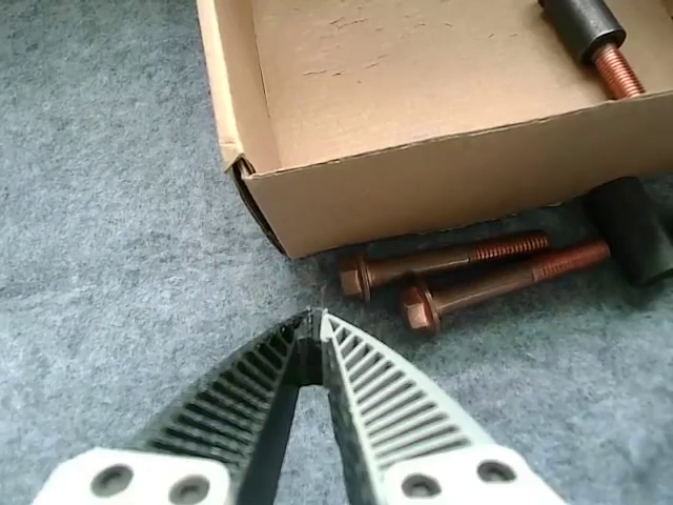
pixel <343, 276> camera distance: 14.8cm
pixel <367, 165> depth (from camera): 11.5cm
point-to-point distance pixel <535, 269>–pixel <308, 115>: 9.6cm
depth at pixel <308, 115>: 17.9cm
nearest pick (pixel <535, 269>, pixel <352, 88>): pixel <535, 269>
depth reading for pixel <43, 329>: 16.1cm
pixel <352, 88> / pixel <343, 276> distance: 7.6cm
